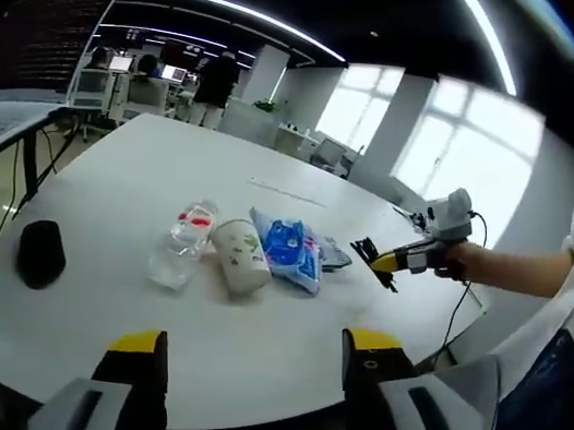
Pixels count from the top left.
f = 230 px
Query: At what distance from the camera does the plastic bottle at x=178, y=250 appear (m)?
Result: The camera is 0.271 m from the plastic bottle at x=178, y=250.
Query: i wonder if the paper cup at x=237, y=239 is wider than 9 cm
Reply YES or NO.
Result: NO
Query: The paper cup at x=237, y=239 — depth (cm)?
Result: Around 29.3 cm.
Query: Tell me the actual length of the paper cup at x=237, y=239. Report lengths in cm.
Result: 9.6 cm.
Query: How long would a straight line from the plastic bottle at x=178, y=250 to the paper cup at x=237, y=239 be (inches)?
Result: About 3.0 in apart.
